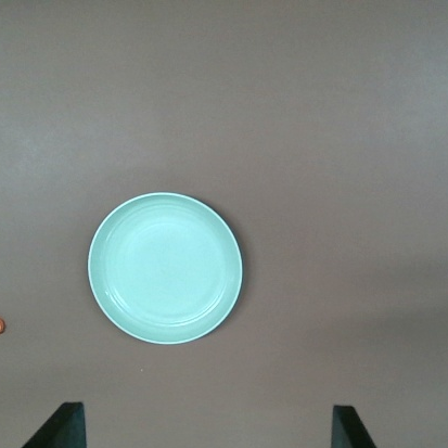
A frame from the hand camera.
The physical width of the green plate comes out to 8 inches.
